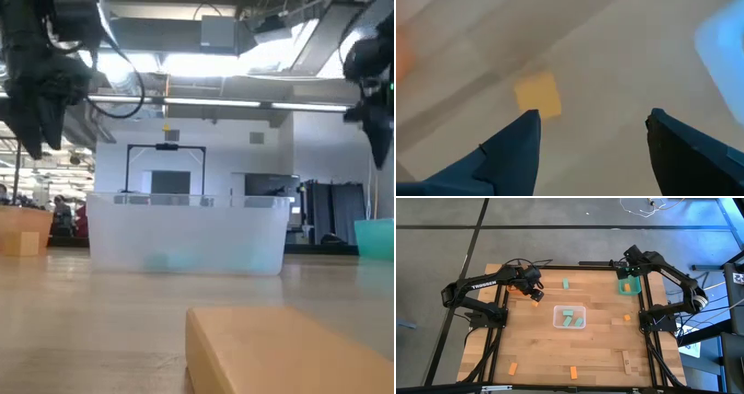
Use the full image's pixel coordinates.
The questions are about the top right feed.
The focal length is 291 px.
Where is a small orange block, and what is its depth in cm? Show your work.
Location: (538, 95)
Edge pixels: (517, 102), (558, 92)
Span in the image = sqrt((558 - 517)^2 + (102 - 92)^2) = 42 px
Physical span: about 3.2 cm
Distance from the camera = focal length * physical span / span in the image = 291 * 3.2 / 42 = 22.2 cm
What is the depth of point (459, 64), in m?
0.230
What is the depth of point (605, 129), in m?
0.257
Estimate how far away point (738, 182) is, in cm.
5.8
